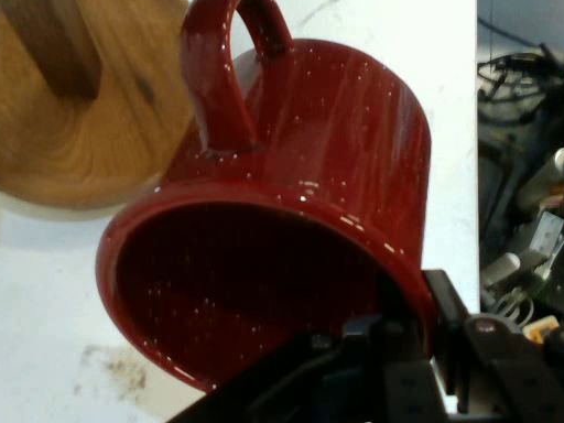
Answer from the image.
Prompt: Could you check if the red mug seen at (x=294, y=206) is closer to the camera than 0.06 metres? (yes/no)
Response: no

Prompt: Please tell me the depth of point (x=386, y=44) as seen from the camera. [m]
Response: 0.385

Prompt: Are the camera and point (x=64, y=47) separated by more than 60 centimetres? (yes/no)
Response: no

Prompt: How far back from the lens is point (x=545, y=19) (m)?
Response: 1.083

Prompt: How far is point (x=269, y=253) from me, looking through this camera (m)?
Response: 0.227

